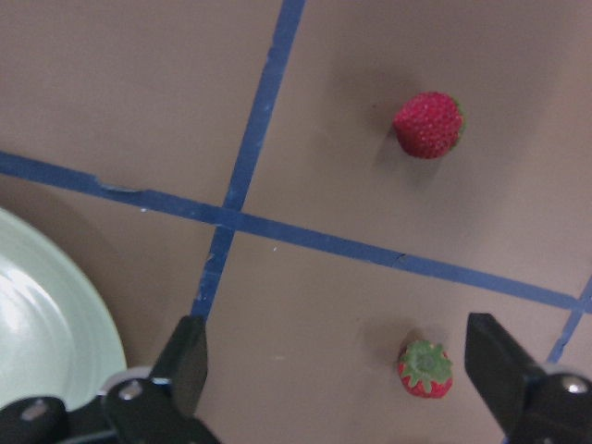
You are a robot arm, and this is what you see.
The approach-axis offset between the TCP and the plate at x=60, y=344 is 0.045 metres.
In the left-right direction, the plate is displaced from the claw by 0.132 metres to the left.
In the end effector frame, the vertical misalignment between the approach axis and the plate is 0.033 metres down.
